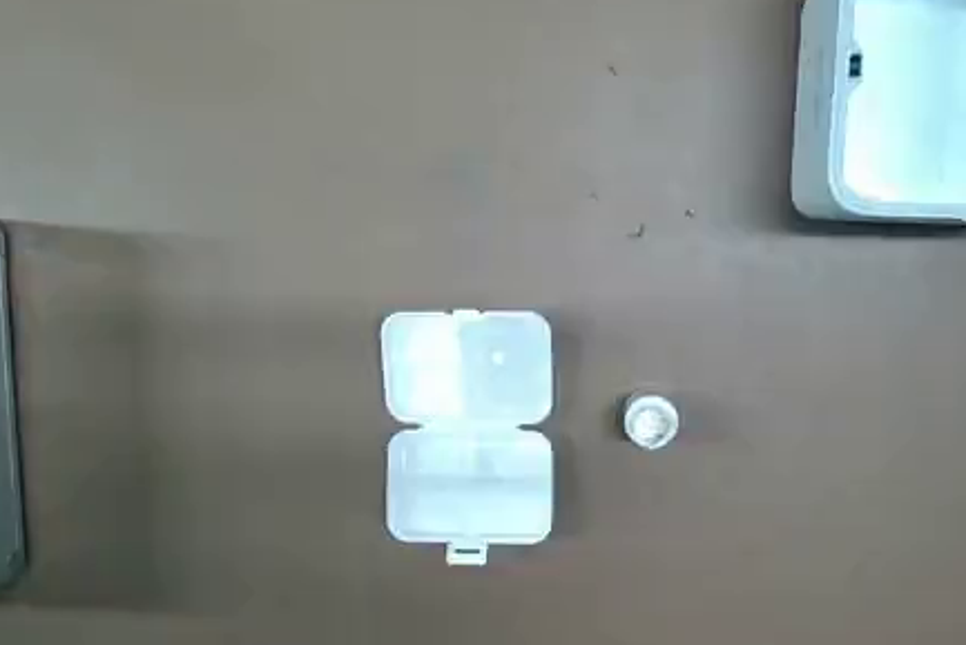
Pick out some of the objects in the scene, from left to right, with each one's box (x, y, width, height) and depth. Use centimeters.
- small white plastic case: [379, 310, 174, 255]; 57.8 cm
- white bottle cap: [622, 393, 56, 58]; 53.7 cm

